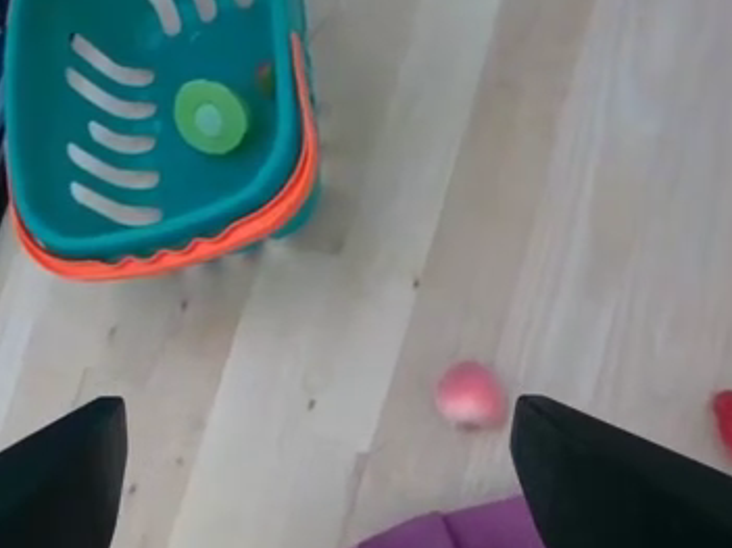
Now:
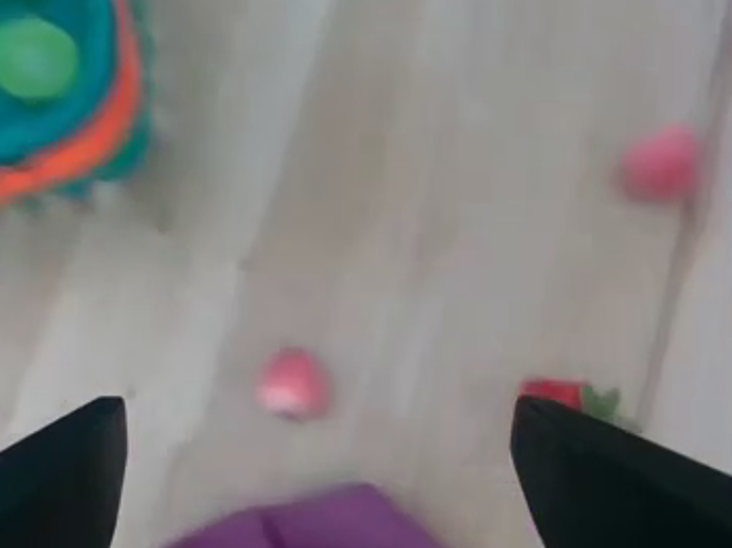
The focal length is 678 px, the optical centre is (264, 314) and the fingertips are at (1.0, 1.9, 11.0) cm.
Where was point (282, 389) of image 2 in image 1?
[461, 400]
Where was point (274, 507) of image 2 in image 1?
[454, 511]
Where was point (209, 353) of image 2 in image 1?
[386, 367]
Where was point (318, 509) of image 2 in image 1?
[497, 513]
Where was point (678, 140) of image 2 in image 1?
out of view
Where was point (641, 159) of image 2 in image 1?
out of view
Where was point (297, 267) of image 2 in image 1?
[470, 285]
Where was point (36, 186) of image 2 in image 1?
[225, 249]
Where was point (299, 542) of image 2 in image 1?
[481, 545]
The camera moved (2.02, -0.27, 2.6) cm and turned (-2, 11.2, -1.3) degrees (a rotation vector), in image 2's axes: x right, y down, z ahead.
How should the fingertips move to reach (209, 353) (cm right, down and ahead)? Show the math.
In image 1: (386, 367)
Lens distortion: small
Without the rotation = (386, 367) rotated by (2, -11.2, 1.3) degrees = (251, 344)
Disparity in x = 251 - 209 = 42 px
Pixels from centre = 251 - 264 = -13 px
Depth = (focal length · move right - pixels from centre · move ahead) / disparity = (678 · 2.02 - (-13) · 2.6) / 42 = (1369.56 - (-33.8)) / 42 = 1403.36 / 42 = 33.4 cm
Right of the camera = (x - centre x) · depth / focal length = (209 - 264) · 33.4 / 678 = -2.7 cm
Down from the camera = (y - centre y) · depth / focal length = (353 - 314) · 33.4 / 678 = 1.9 cm
From the fingertips = (right, down, depth) - fingertips = (-2.7, 1.9, 33.4) - (1.0, 1.9, 11.0) = (-3.7, 0.0, 22.4) cm
Would closing now pinch that exact spot? no
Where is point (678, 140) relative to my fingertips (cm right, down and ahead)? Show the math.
In image 1: out of view, so can't triangulate
Depth by eye ≈ 28.7 cm
Right of the camera ≈ 17.8 cm
Down from the camera ≈ -7.5 cm
From the fingertips = (right, down, depth) - fingertips = (17.8, -7.5, 28.7) - (1.0, 1.9, 11.0) = (16.8, -9.4, 17.7) cm
Would closing now pinch that exact spot? no
